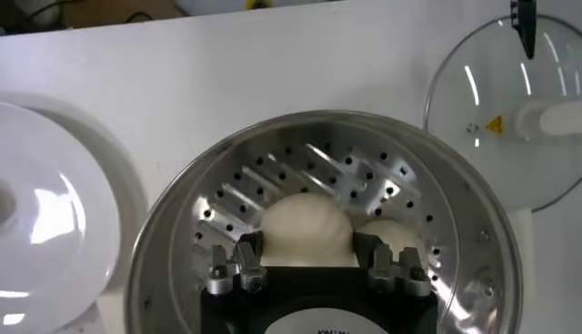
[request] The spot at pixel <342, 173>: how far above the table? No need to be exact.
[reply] Approximately 15 centimeters.
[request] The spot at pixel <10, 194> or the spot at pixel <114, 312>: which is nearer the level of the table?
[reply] The spot at pixel <10, 194>.
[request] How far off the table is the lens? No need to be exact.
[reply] Approximately 42 centimeters.
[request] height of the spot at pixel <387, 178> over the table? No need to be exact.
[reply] Approximately 15 centimeters.
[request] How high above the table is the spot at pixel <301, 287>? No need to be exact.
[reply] Approximately 30 centimeters.
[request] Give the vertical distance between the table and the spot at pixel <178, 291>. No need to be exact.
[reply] Approximately 15 centimeters.
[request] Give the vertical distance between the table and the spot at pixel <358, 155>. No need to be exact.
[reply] Approximately 15 centimeters.
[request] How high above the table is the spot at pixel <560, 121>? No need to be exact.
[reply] Approximately 7 centimeters.
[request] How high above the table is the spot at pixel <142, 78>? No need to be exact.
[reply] Approximately 0 centimeters.
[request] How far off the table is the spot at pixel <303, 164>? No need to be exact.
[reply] Approximately 15 centimeters.
